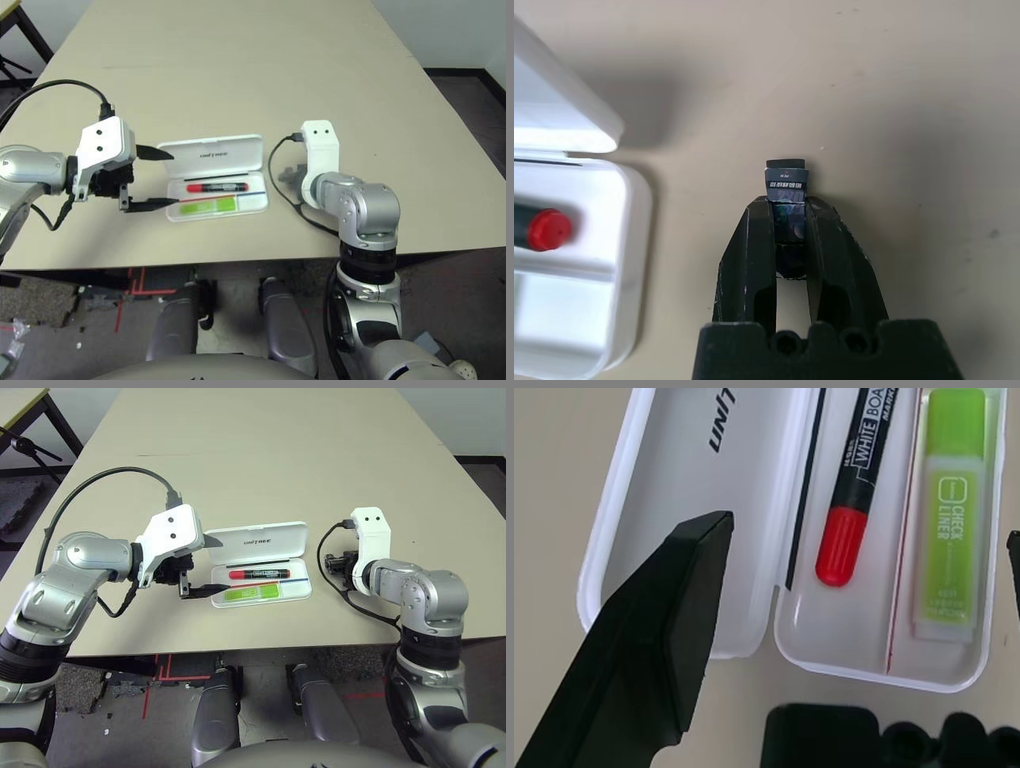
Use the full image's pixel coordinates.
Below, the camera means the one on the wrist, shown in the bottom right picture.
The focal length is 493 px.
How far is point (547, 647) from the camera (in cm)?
23.4
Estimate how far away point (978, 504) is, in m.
0.21
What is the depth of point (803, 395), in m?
0.23
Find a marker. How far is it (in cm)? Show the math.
Location: (862, 469)
Edge pixels: (843, 453), (880, 463)
Size in pixels = √((880 - 843)² + (463 - 453)²) = 38 px
Physical size ≈ 1.7 cm
Distance from the camera = focal length × physical size / size in pixels = 493 × 1.7 / 38 = 22.1 cm
